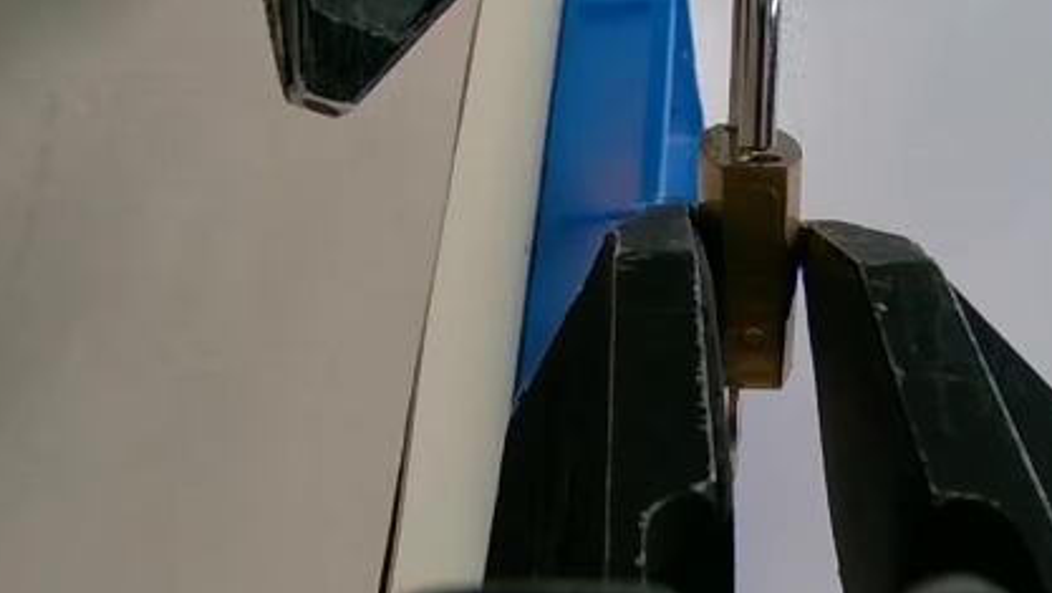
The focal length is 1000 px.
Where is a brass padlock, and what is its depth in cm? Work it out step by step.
Pixel: (755, 230)
Endpoints: (702, 148), (800, 148)
Size in pixels = 800 - 702 = 98 px
True size: about 1.0 cm
Distance from the camera = focal length * true size / size in pixels = 1000 * 1.0 / 98 = 10.2 cm
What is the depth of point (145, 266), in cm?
18.7
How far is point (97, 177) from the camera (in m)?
0.174
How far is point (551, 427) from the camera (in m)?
0.066
